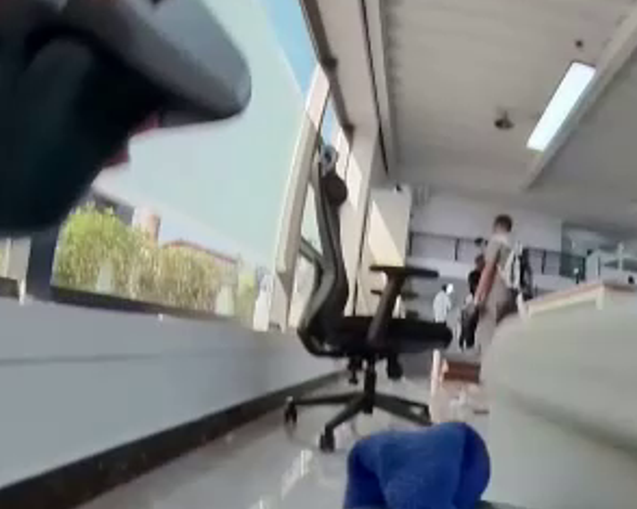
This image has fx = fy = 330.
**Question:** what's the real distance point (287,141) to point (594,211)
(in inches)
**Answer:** About 161.8in apart.

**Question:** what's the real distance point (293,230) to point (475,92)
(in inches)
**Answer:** About 86.8in apart.

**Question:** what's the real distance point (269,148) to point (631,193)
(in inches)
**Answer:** About 178.5in apart.

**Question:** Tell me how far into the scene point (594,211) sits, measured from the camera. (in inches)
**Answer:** About 140.6in.

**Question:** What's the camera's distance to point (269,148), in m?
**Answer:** Around 2.153m.

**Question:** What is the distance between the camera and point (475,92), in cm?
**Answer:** Its depth is about 291.7cm.

